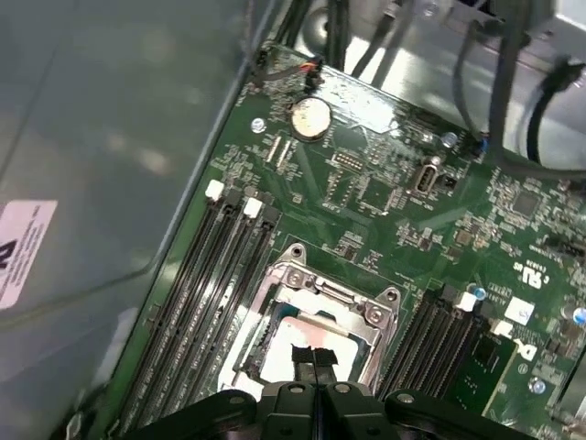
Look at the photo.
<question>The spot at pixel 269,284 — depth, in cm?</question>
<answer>Roughly 19.6 cm</answer>
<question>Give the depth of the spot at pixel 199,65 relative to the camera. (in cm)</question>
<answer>Roughly 14.1 cm</answer>
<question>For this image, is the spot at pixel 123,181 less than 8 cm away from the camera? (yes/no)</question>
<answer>No</answer>
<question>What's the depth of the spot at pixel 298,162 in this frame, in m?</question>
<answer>Roughly 0.195 m</answer>
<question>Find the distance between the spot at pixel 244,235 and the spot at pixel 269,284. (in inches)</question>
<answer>Roughly 1.2 in</answer>
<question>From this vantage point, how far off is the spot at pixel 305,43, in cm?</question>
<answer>Roughly 20.9 cm</answer>
